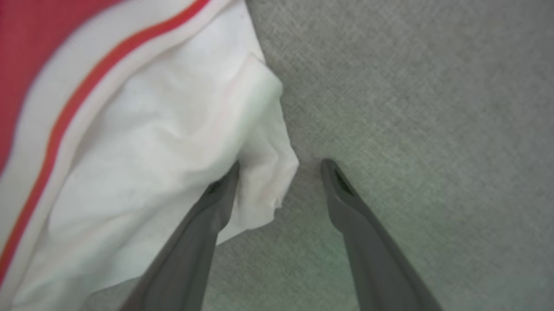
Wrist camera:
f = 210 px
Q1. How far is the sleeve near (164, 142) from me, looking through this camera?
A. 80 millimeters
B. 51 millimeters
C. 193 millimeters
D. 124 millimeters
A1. A.

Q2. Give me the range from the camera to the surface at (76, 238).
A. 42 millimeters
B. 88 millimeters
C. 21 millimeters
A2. B.

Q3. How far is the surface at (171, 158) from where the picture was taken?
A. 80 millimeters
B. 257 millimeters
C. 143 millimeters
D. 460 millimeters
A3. A.

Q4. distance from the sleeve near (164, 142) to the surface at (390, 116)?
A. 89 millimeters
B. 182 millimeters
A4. A.

